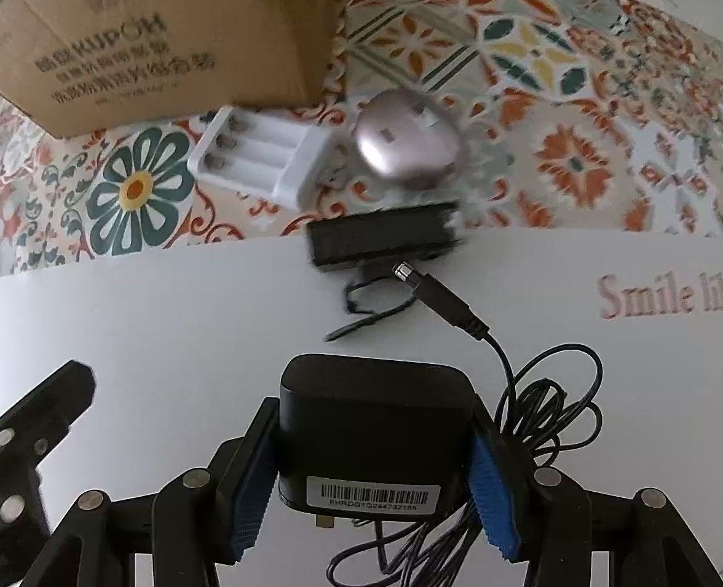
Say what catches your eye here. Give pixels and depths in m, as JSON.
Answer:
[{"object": "black bar", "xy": [384, 239], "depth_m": 0.160}, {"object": "adapter", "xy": [375, 433], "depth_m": 0.092}, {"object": "plug", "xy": [436, 294], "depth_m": 0.118}]

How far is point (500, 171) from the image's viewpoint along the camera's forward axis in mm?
193

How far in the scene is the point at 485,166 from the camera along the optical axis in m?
0.19

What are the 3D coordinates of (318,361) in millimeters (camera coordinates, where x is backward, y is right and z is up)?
(-103, -12, -19)

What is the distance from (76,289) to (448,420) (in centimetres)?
23.5

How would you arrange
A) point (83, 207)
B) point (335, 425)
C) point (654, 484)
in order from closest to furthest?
point (335, 425)
point (654, 484)
point (83, 207)

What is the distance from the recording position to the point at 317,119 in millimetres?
206

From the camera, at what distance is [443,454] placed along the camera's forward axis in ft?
0.30

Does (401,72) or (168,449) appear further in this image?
(401,72)

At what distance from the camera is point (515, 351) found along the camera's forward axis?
0.17 m

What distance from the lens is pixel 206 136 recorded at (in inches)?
7.49

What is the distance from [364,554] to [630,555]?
5.69 inches

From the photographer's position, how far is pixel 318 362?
103 mm

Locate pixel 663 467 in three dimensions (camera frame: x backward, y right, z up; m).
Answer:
(-0.153, 0.178, -0.101)

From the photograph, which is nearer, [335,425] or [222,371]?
[335,425]

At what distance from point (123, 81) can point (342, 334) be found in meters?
0.20

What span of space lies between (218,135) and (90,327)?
13.9cm

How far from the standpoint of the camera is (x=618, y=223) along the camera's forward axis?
18.4 cm
